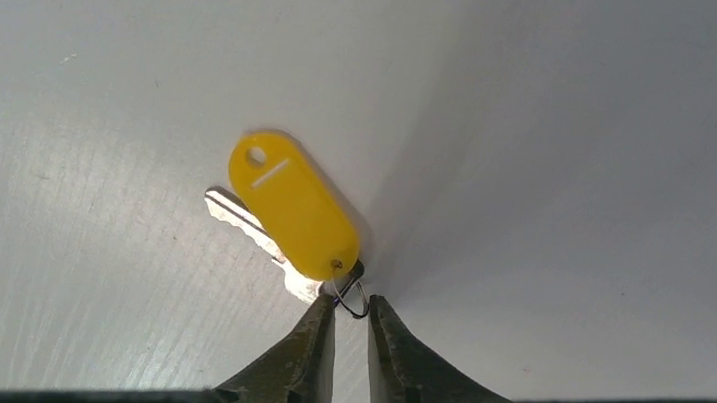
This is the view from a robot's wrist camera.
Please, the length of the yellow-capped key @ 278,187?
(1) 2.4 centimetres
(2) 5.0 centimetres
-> (2)
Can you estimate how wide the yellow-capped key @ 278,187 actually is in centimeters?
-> 2.3 centimetres
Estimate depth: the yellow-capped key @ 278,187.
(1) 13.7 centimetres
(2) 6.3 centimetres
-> (1)
